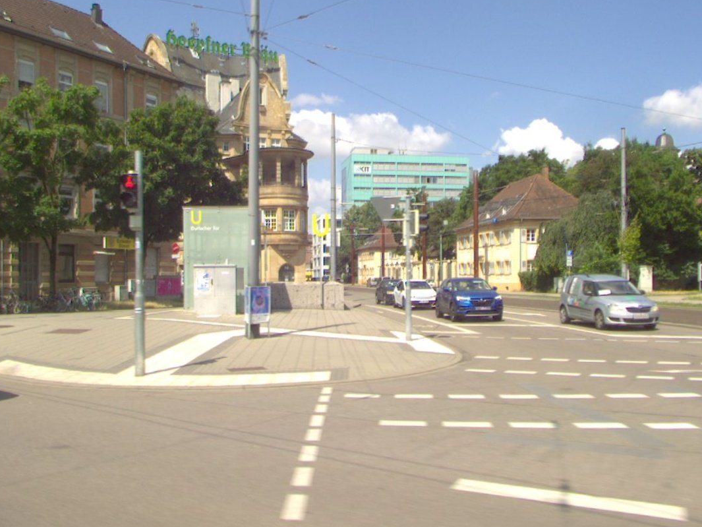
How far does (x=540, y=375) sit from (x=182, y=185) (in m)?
28.1

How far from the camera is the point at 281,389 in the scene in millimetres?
9452

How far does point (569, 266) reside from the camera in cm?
5803

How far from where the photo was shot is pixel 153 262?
46.4 metres

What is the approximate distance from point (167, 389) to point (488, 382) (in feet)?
16.0

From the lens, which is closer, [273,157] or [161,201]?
[161,201]

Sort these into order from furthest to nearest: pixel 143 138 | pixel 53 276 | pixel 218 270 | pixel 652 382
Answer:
pixel 143 138, pixel 53 276, pixel 218 270, pixel 652 382

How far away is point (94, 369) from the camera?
11.0 meters

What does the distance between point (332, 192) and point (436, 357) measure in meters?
34.8

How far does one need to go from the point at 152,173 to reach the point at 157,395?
94.1 feet

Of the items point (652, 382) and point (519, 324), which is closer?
point (652, 382)

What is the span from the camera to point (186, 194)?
37994 mm

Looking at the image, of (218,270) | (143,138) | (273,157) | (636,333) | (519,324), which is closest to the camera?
(636,333)

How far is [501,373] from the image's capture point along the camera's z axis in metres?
11.0

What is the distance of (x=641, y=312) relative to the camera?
60.4 feet

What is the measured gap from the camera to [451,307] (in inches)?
958

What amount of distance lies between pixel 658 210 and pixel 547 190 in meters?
21.6

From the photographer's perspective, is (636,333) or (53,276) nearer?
(636,333)

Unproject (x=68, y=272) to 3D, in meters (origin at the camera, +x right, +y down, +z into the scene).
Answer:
(-18.15, 0.57, 41.10)

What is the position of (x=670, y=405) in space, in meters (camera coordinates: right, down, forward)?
(3.91, 1.66, 8.00)

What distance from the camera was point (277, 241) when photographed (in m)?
55.6

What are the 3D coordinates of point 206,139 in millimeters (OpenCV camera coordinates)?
(-8053, -6625, 35983)

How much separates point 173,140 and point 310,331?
68.4ft
